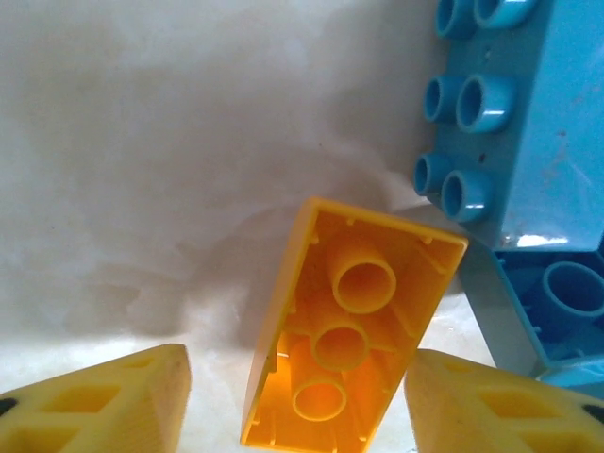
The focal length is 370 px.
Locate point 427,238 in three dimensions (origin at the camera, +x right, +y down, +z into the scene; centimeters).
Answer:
(2.6, 0.2, 7.3)

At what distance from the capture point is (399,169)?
89 millimetres

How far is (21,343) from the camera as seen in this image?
0.334 feet

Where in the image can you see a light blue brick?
(519,113)

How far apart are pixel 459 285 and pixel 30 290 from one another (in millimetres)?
115

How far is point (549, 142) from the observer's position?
5.7cm

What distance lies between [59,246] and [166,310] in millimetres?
31

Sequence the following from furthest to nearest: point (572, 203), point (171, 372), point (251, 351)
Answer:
point (251, 351) → point (171, 372) → point (572, 203)

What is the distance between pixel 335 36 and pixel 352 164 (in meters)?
0.028

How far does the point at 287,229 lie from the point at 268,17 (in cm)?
4.7

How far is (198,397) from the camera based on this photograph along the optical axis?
0.370 ft

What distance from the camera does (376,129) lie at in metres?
0.086

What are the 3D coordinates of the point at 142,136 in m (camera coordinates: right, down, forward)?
(-0.034, -0.021, 0.083)

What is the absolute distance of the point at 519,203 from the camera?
6.0cm

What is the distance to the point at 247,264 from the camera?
0.317 ft

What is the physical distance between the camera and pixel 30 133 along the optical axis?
3.21 inches

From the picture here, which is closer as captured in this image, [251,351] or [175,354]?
[175,354]

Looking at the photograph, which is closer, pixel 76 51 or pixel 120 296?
pixel 76 51
